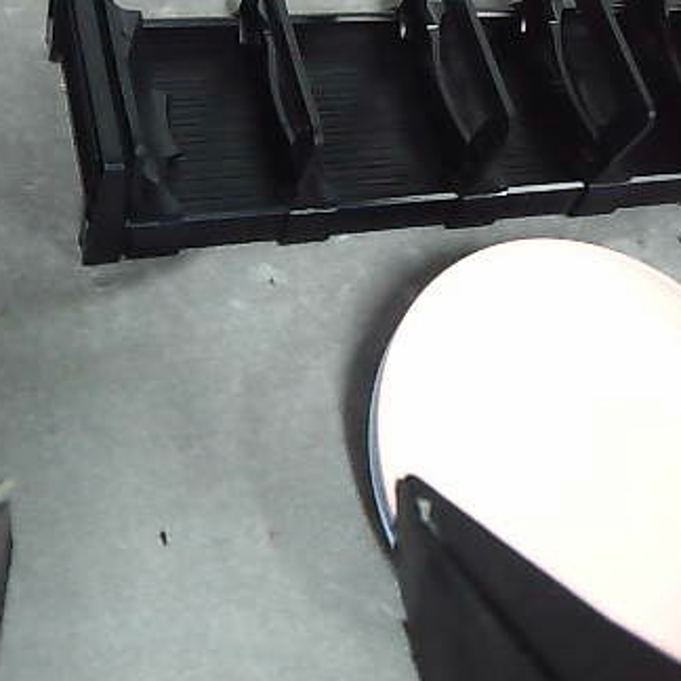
[INFO] range to the rack at column 402, row 112 from gripper tips: 370 millimetres.
